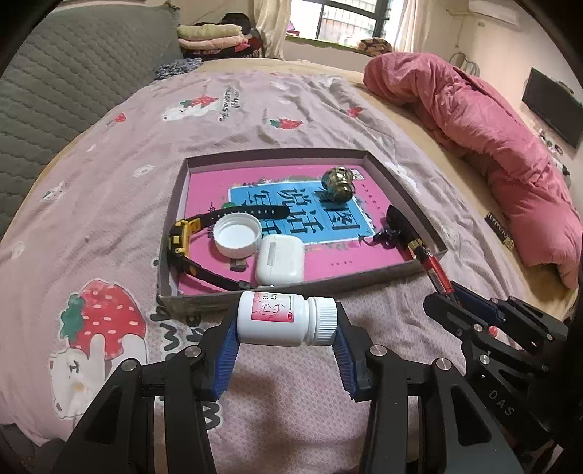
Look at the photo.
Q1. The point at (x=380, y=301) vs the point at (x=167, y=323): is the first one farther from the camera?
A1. Yes.

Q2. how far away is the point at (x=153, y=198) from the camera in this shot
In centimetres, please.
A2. It's roughly 26 cm from the lens.

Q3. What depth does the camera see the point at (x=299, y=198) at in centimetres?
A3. The point at (x=299, y=198) sits about 29 cm away.

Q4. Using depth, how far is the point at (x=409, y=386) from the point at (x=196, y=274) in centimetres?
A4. roughly 18 cm

